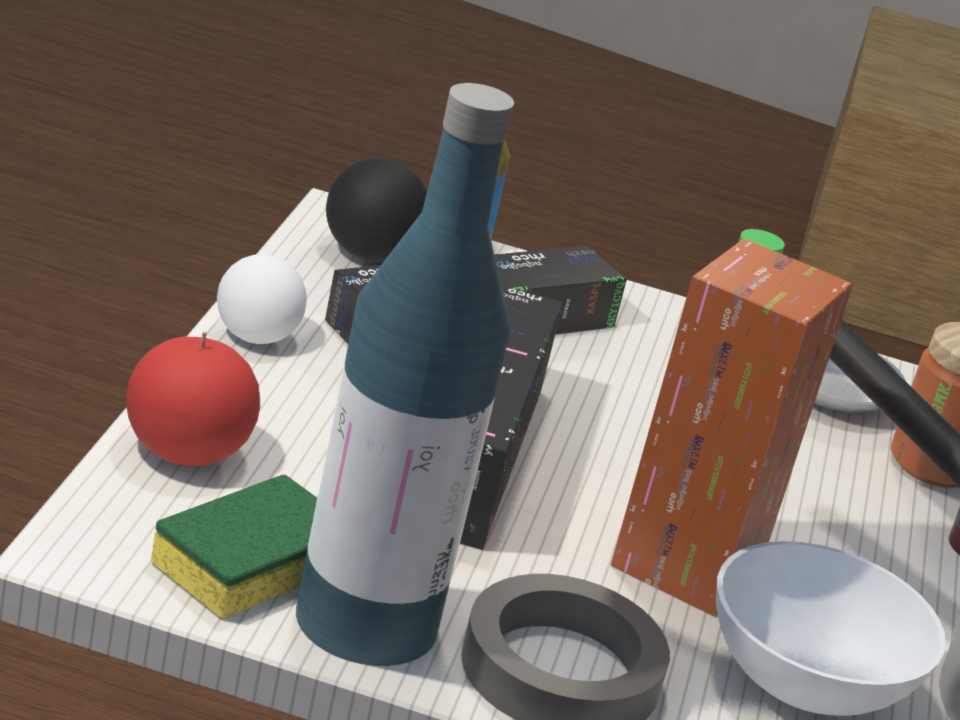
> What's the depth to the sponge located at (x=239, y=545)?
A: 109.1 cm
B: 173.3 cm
A
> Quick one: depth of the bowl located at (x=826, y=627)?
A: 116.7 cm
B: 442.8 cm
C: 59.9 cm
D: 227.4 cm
A
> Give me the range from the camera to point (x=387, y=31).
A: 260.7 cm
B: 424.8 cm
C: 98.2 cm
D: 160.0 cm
B
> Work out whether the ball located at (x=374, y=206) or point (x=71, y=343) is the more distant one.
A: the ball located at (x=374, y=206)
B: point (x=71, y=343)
B
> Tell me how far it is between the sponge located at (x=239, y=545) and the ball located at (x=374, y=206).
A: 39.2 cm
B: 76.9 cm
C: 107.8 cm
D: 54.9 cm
A
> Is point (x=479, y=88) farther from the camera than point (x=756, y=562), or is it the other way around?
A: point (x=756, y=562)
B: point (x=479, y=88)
A
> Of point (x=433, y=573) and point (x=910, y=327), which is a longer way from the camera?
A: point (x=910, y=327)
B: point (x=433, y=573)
A
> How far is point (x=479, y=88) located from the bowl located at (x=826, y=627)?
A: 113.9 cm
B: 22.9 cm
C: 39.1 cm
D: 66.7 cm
C
